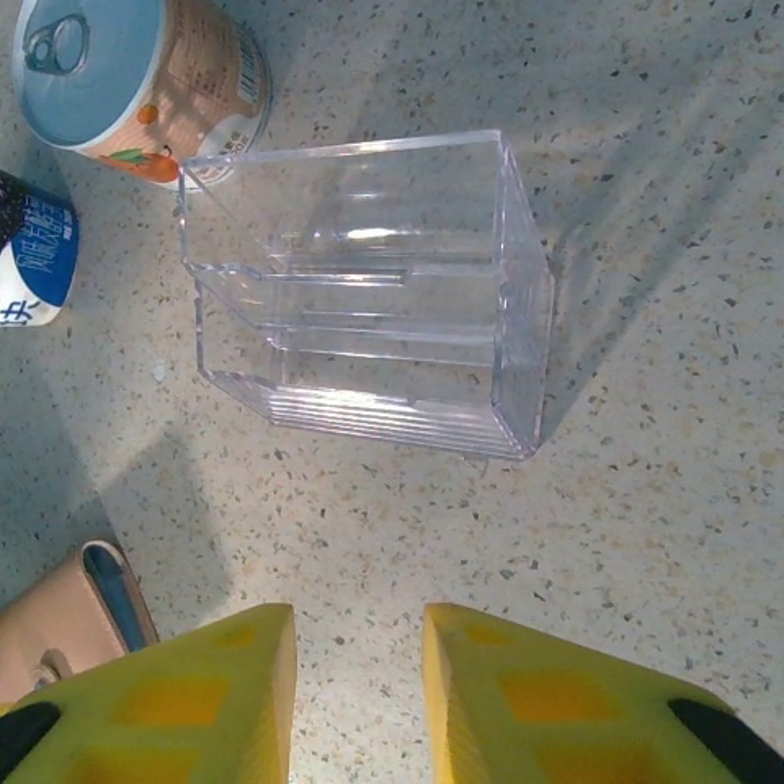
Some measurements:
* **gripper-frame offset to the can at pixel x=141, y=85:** Left by 70 mm, then up by 72 mm, then forward by 163 mm.
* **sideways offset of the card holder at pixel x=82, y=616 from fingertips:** Left by 119 mm.
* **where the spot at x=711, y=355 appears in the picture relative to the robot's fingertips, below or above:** Above.
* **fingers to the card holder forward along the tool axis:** 140 mm.
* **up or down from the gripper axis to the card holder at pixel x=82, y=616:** Down.
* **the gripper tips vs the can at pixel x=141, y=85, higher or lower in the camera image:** Lower.
